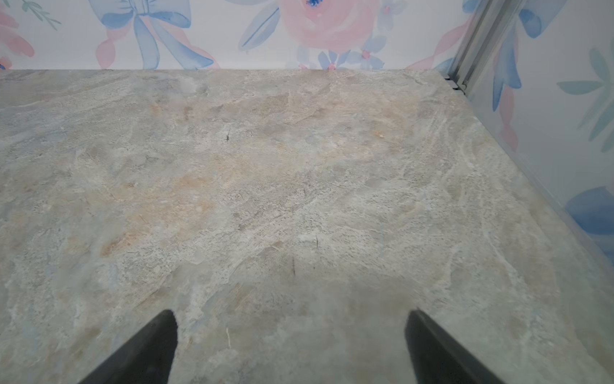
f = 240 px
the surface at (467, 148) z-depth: 27.2 centimetres
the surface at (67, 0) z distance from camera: 31.2 centimetres
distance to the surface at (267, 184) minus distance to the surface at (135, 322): 7.3 centimetres
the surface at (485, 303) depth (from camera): 17.4 centimetres
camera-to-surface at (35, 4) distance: 31.1 centimetres
